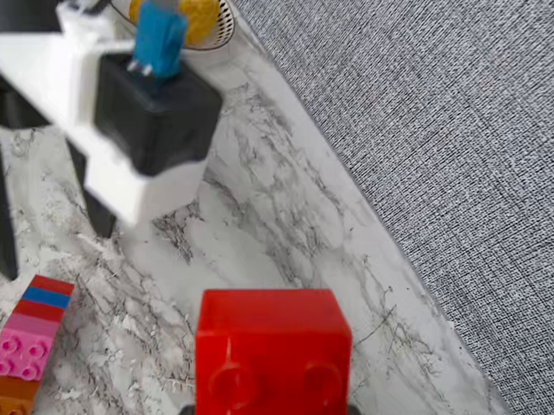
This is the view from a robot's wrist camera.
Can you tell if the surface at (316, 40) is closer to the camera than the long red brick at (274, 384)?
no
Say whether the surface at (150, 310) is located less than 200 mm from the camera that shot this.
no
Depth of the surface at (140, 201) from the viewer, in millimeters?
The camera is 137 mm from the surface at (140, 201).
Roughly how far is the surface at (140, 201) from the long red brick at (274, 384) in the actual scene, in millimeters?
Straight line: 82 mm.
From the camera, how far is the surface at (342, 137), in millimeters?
It's roughly 655 mm from the lens.
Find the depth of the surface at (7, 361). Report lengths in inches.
10.2 in.
